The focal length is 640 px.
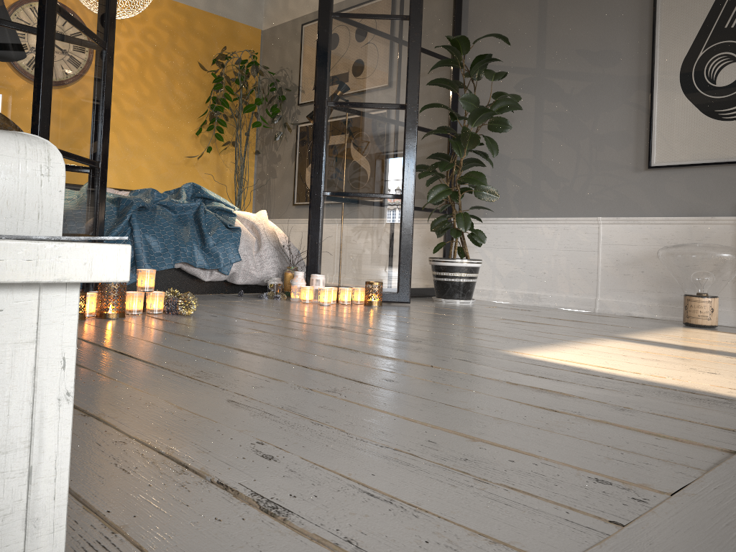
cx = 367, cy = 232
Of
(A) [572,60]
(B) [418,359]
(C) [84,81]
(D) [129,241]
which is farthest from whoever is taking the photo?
(A) [572,60]

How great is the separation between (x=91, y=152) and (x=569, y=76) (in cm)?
300

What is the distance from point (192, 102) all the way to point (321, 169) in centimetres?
289

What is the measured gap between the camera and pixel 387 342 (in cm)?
226

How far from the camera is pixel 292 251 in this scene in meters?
4.37

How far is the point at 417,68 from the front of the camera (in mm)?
3900

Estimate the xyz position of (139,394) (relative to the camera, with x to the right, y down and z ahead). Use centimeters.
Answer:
(-48, 34, 134)

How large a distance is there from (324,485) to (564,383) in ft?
3.21

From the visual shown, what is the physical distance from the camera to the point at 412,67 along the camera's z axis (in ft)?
12.8

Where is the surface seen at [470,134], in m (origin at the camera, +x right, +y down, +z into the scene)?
(0.61, -0.59, 3.81)

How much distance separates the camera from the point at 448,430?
3.85 ft

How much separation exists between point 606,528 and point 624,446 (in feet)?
1.29

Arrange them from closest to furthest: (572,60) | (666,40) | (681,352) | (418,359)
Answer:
(418,359) → (681,352) → (666,40) → (572,60)

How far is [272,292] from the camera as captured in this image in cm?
387

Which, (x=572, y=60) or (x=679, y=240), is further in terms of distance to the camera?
(x=572, y=60)

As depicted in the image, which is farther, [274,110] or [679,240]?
[274,110]

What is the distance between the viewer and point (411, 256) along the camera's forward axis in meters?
3.87

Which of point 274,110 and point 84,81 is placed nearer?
point 84,81

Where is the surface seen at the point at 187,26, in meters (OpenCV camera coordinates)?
(-1.76, -2.01, 6.20)

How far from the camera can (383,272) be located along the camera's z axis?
12.7 feet

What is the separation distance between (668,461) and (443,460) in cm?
38

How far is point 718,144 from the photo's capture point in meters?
3.54

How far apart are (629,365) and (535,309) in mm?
2033
